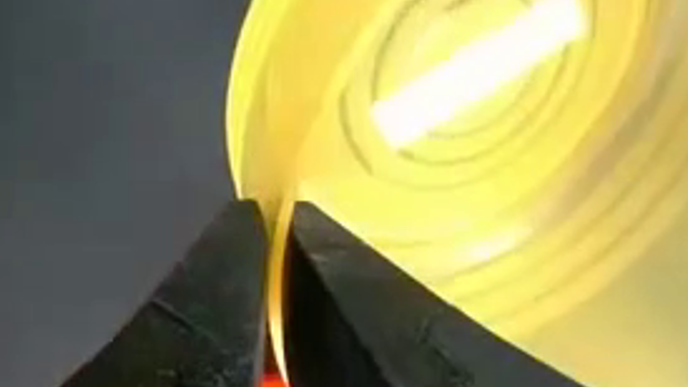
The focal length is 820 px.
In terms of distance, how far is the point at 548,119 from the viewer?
15.7cm

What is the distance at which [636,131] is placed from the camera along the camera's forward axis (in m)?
0.160

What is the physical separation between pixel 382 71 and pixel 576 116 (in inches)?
1.60

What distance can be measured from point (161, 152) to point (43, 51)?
4.5 cm

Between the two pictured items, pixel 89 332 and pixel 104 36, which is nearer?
pixel 104 36

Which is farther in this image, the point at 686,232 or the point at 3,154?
the point at 3,154

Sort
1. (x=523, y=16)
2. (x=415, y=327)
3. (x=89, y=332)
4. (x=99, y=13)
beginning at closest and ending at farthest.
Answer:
(x=415, y=327) → (x=523, y=16) → (x=99, y=13) → (x=89, y=332)

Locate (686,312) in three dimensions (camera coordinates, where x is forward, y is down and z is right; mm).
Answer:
(158, 20, 59)

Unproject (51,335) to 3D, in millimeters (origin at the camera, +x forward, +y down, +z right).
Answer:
(260, 46, -95)

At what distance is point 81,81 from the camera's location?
0.226 meters

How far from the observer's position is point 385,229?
15.1 centimetres

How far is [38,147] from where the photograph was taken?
235mm

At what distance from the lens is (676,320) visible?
0.158 meters

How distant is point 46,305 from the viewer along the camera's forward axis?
256 millimetres

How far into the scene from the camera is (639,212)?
0.530 ft

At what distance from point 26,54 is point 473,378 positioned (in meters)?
0.194

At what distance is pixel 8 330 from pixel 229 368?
222mm

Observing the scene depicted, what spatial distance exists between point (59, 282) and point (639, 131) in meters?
0.175

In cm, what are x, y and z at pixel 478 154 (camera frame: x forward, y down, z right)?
(15.5, -0.7, 2.4)

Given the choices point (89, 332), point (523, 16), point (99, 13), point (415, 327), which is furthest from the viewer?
point (89, 332)

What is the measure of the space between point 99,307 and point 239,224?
0.174 metres

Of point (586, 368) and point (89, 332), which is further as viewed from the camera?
point (89, 332)

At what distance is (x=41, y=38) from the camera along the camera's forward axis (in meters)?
0.222
